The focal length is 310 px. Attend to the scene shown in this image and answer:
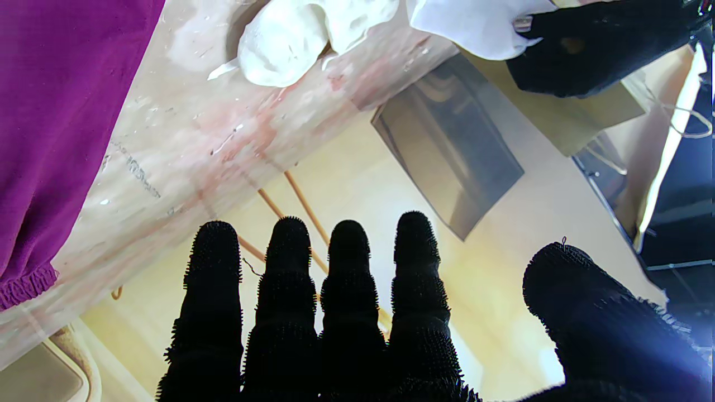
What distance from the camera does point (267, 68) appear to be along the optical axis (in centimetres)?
20.2

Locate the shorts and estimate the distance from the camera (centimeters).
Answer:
(56, 111), 12.4 centimeters

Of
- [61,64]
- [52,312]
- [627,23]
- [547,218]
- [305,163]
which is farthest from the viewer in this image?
[547,218]

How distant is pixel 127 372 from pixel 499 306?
0.756 meters

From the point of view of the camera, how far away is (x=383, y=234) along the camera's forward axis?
0.677 meters

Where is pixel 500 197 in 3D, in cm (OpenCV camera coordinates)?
(41.4, -2.1, 85.7)

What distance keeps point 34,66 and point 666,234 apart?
3.678 metres

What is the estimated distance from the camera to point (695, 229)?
242.7 cm

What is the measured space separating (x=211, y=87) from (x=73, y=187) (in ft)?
0.328

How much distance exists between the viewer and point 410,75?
0.658 meters

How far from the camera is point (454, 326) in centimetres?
67.8

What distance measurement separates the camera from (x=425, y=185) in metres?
0.756

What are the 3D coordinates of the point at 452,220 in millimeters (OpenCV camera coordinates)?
(250, 39, 770)

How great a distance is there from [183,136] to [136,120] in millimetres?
49

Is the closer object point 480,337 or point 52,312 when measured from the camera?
point 52,312

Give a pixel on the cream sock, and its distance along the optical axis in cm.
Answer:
(302, 34), 20.4 cm

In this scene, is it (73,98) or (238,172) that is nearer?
(73,98)

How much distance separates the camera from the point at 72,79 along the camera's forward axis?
0.120 m

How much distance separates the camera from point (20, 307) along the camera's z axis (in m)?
0.267
